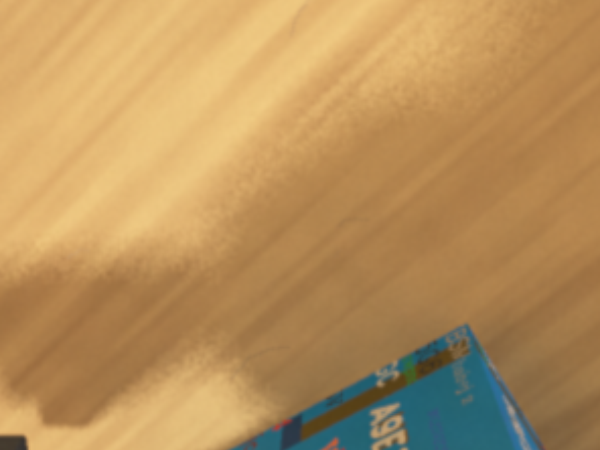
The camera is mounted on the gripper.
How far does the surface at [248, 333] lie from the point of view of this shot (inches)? 5.5
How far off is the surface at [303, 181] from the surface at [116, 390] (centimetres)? 5.4
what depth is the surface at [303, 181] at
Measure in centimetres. 13.1
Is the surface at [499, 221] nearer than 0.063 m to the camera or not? No.
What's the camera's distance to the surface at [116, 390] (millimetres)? 145
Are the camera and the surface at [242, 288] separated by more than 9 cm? Yes.
